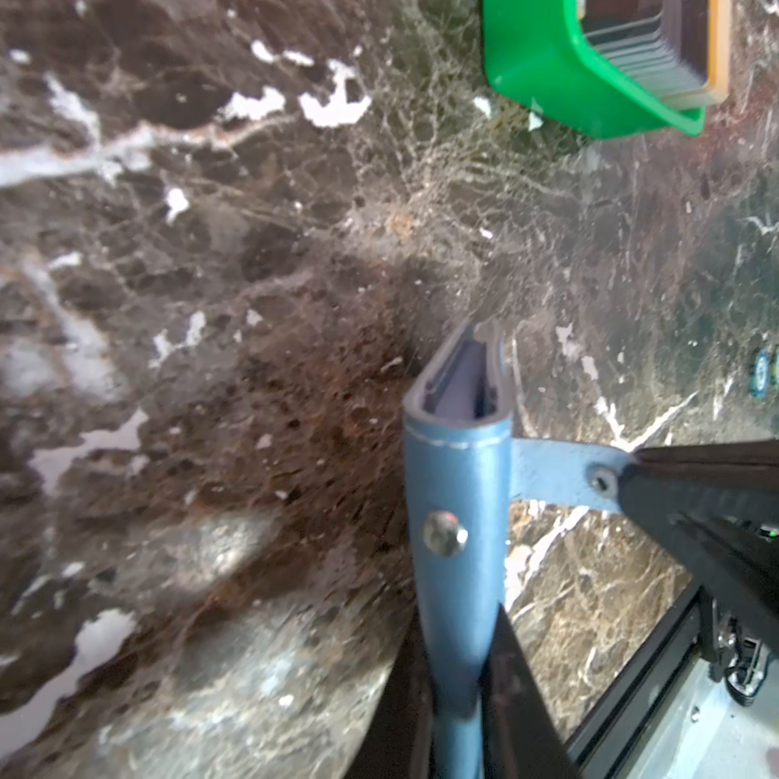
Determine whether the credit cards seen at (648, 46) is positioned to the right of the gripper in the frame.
yes
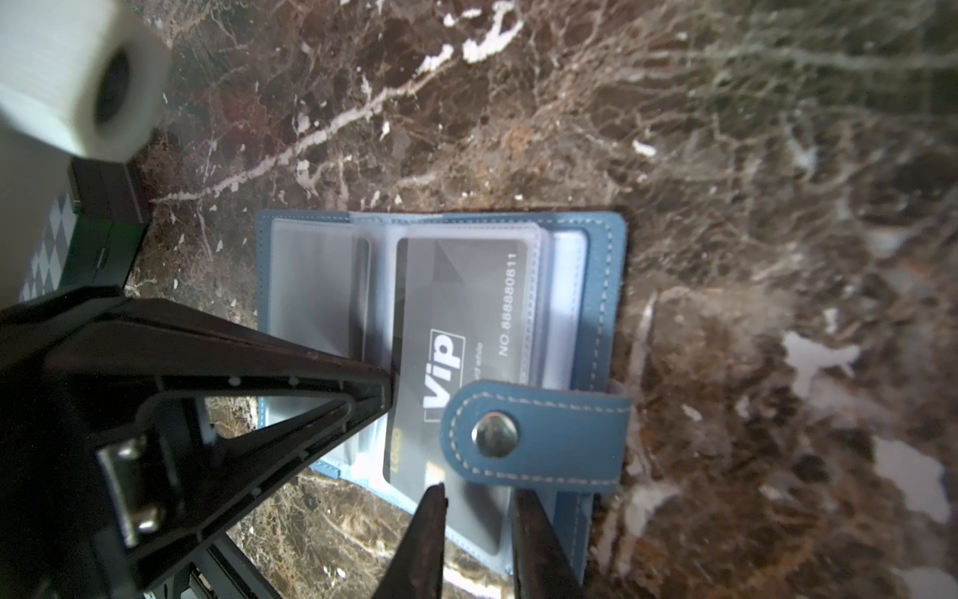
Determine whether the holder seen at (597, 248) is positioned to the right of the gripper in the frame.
yes
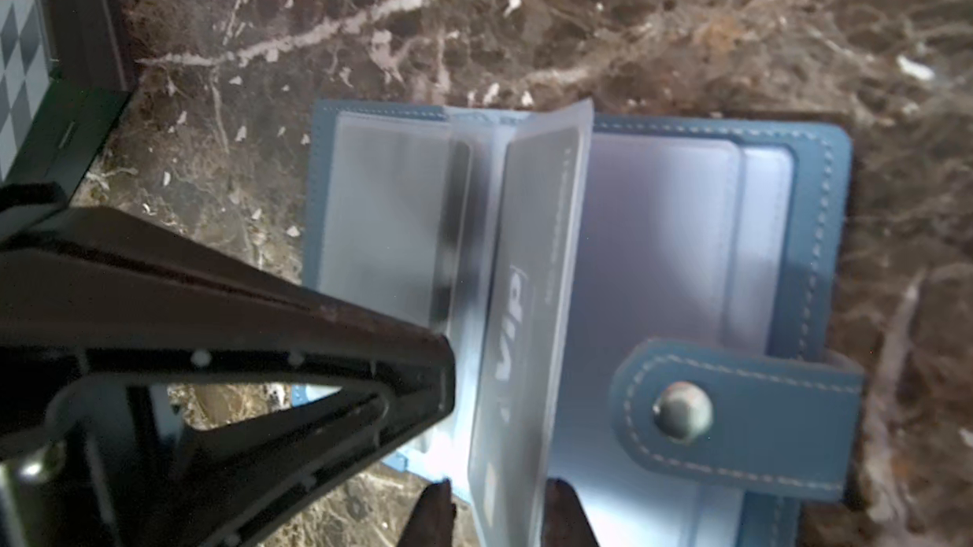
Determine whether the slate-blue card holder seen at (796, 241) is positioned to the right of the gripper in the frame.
yes
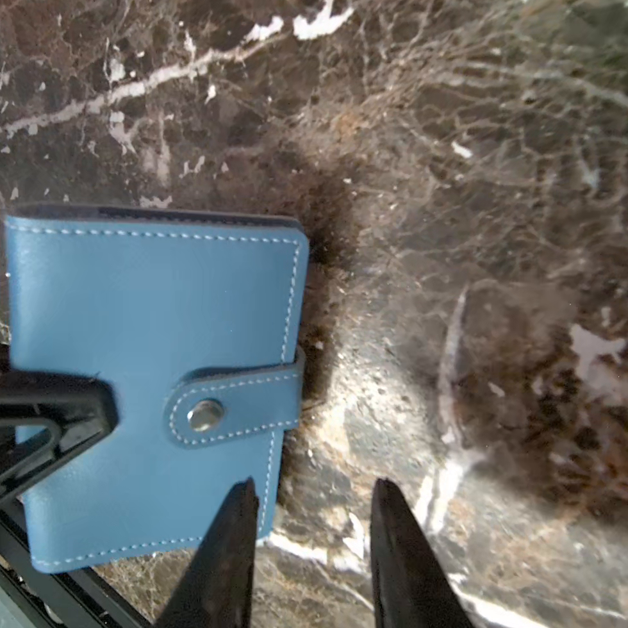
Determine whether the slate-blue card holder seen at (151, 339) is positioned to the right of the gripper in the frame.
no
